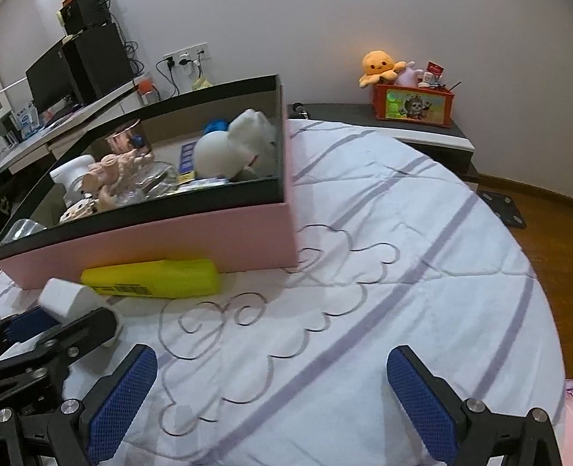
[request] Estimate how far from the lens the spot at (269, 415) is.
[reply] 100 mm.
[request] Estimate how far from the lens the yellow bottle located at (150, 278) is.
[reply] 141 mm.
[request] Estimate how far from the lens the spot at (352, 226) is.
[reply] 172 mm.
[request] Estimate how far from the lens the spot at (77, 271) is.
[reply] 156 mm.
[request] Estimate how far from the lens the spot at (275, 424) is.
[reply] 96 mm.
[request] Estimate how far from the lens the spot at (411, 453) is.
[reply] 77 mm.
